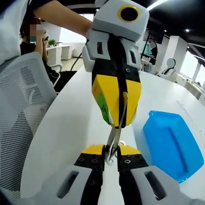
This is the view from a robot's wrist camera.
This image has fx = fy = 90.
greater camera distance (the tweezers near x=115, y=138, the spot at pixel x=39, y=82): the spot at pixel x=39, y=82
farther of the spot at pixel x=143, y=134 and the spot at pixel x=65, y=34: the spot at pixel x=65, y=34
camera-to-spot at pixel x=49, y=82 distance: 24 cm
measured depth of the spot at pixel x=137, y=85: 9 cm
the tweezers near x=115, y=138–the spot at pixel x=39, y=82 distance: 25 cm
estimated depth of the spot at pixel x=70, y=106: 24 cm
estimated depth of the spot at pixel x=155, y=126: 15 cm
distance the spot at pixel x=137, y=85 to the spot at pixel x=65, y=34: 502 cm
